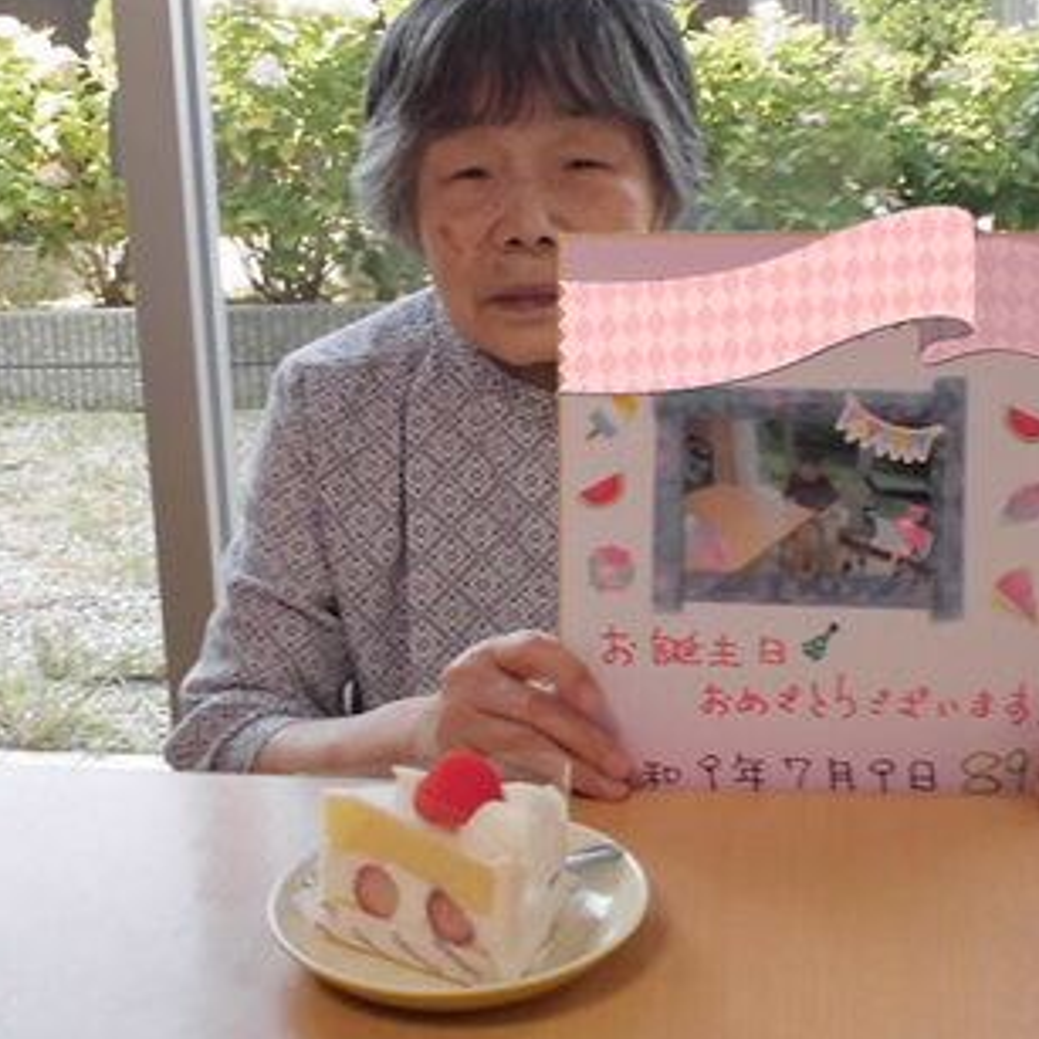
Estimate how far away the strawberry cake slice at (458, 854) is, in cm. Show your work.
Opposite edges: (317, 867), (565, 867)
True size ≈ 9.5 cm
Size in pixels = 565 - 317 = 248 px
Focal length ≈ 1660 px
Depth = focal length · true size / size in pixels = 1660 · 9.5 / 248 = 63.6 cm
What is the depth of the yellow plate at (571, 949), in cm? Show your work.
Opposite edges: (267, 923), (644, 921)
True size ≈ 14.5 cm
Size in pixels = √((644 - 267)² + (923 - 921)²) = 377 px
Depth = focal length · true size / size in pixels = 1660 · 14.5 / 377 = 63.8 cm
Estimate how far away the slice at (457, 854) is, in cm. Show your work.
Opposite edges: (317, 867), (565, 867)
True size ≈ 9.5 cm
Size in pixels = 565 - 317 = 248 px
Depth = focal length · true size / size in pixels = 1660 · 9.5 / 248 = 63.6 cm
